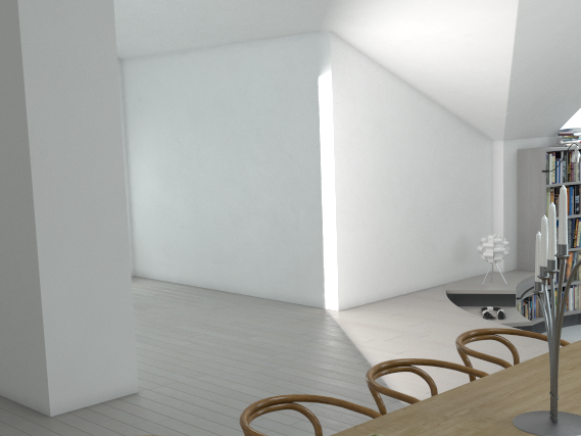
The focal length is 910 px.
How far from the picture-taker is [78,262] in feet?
19.2

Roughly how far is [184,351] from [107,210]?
1784 millimetres

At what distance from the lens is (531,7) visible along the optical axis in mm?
7217

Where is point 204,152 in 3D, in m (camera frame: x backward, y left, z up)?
(-9.83, 0.93, 0.71)

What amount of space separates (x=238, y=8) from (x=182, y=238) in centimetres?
296

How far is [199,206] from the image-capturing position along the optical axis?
9996 millimetres

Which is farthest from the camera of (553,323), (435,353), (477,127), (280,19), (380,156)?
(477,127)

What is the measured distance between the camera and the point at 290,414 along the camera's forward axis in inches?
225

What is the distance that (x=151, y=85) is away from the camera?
10.4 meters

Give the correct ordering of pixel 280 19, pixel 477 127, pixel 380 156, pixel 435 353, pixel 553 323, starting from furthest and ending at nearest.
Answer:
pixel 477 127 → pixel 380 156 → pixel 280 19 → pixel 435 353 → pixel 553 323

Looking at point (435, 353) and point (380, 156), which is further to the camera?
point (380, 156)

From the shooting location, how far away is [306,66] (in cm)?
863

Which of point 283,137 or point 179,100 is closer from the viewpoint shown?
point 283,137

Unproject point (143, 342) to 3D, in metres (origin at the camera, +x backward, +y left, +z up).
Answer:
(-7.66, 1.26, -1.07)

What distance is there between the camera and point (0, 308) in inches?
240

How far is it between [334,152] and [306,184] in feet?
1.53

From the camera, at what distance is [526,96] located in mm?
9172

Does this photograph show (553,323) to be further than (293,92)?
No

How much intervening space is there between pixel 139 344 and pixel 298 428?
254 cm

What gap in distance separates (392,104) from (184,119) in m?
2.37

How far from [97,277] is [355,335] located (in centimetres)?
260

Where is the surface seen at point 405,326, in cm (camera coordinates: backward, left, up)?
(-798, -100, -95)

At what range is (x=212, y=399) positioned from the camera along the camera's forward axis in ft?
19.8
